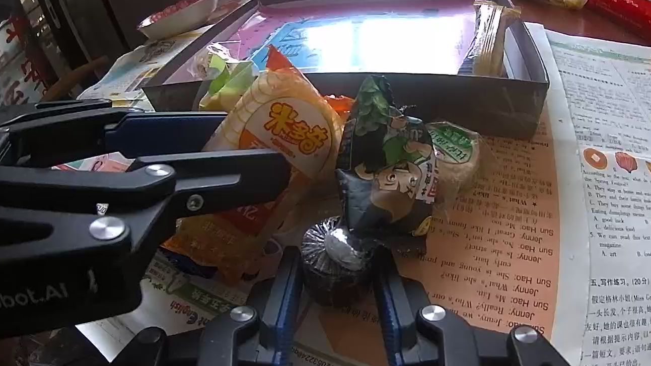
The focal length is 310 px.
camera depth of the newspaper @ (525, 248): 11.8 centimeters
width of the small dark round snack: 2.3 centimeters
